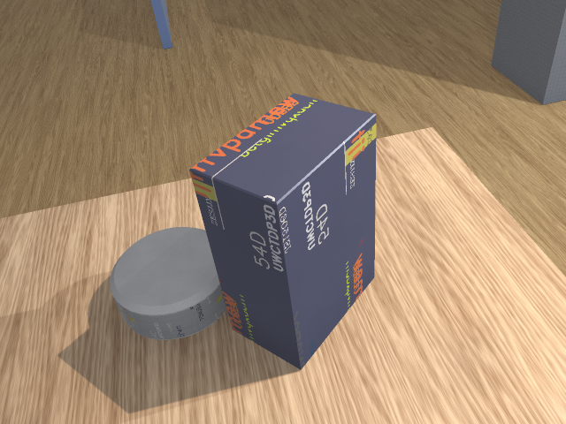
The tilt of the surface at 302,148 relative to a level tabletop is 0 degrees.
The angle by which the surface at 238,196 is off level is 90 degrees.
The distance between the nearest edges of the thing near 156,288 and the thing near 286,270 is 0.012 m.
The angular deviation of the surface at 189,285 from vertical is 90 degrees.
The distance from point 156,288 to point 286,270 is 0.119 m.
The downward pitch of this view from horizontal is 40 degrees.
